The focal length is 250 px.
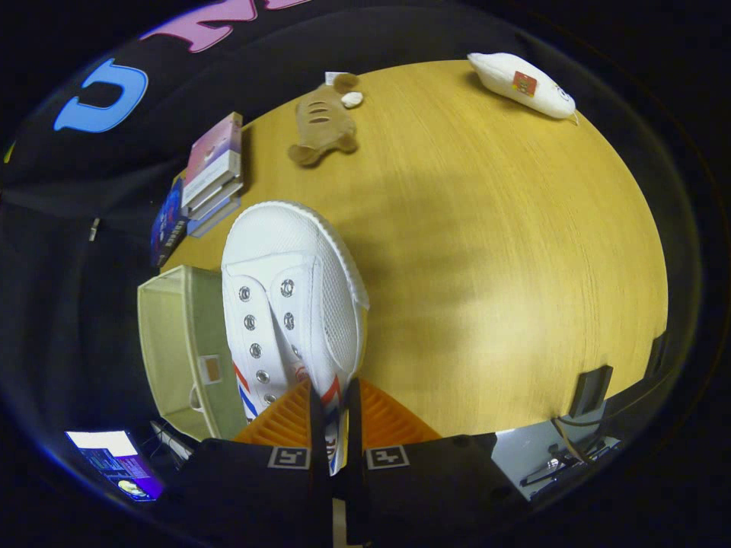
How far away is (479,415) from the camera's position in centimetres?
22.5

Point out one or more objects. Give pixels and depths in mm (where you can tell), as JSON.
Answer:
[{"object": "white shoe", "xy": [289, 304], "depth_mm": 114}, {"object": "desk", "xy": [493, 267], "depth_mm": 240}, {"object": "open box", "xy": [187, 349]}]

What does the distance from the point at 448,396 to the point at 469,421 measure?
0.165 feet

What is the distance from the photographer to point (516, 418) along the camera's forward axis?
205 mm

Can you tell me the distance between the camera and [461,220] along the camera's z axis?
0.839ft

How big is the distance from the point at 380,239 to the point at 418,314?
0.355 ft

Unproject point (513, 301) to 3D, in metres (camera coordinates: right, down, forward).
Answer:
(0.156, 0.031, 0.228)

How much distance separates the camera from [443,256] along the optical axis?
26.2 cm

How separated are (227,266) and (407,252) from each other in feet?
0.652

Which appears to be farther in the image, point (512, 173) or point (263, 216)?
point (512, 173)

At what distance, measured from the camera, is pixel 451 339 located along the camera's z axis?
0.250m

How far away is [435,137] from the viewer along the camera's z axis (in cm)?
27.0

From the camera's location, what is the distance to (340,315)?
4.49 inches

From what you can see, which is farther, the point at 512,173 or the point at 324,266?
the point at 512,173

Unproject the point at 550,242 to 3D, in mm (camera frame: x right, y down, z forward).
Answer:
(202, -41, 215)

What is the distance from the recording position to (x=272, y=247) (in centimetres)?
11.6
